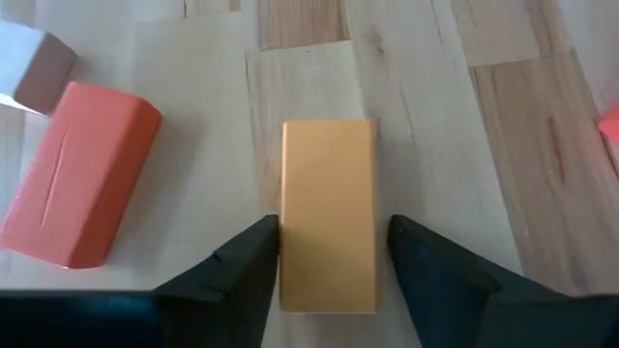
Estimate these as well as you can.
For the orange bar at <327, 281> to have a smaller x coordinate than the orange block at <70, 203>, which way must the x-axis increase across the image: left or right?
left

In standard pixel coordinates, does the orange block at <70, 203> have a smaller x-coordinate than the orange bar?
yes

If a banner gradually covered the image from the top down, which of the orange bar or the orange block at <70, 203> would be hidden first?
the orange block

